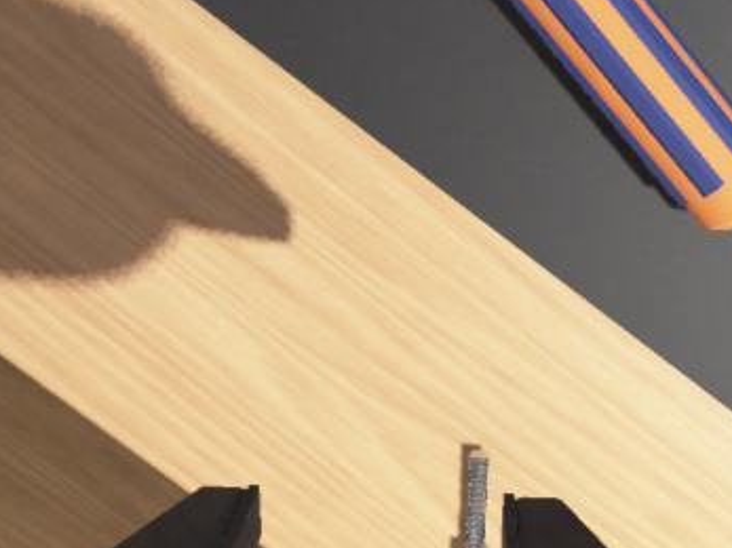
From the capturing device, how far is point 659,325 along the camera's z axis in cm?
21.4

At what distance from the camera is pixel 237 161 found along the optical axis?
0.224 metres

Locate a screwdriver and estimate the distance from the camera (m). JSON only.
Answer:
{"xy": [663, 102], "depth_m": 0.182}

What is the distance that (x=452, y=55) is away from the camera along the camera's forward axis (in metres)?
0.208

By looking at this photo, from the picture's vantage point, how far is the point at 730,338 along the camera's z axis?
21.1cm

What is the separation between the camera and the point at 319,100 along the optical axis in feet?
0.710

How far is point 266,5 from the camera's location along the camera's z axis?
0.699 feet

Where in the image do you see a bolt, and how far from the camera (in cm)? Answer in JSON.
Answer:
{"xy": [475, 513], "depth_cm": 22.7}

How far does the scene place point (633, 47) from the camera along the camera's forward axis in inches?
7.13
